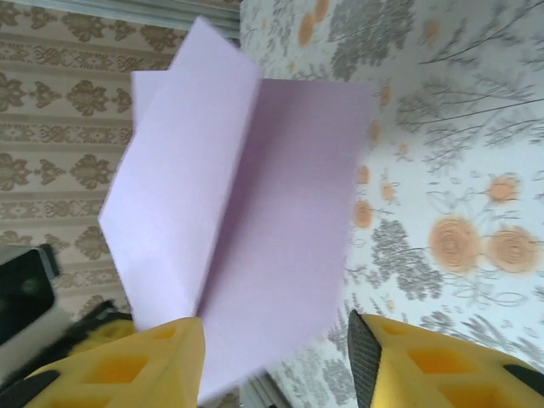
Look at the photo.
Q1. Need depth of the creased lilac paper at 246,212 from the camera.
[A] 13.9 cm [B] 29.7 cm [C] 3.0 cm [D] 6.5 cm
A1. A

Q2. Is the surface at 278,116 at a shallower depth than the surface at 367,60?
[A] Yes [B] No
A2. A

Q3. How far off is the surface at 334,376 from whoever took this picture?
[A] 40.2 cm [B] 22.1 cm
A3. A

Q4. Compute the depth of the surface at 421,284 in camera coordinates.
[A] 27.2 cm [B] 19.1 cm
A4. A

